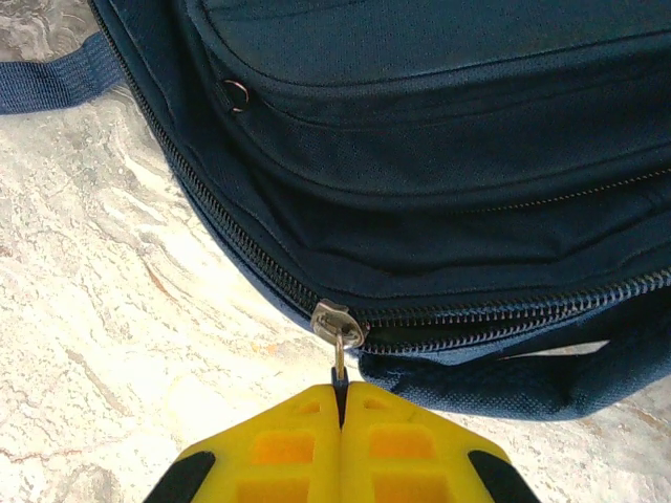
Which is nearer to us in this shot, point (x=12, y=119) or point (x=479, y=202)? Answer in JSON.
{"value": "point (x=479, y=202)"}
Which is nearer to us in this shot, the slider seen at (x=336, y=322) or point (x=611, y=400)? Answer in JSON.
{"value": "slider seen at (x=336, y=322)"}
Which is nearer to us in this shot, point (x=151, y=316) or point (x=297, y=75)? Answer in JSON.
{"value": "point (x=297, y=75)"}
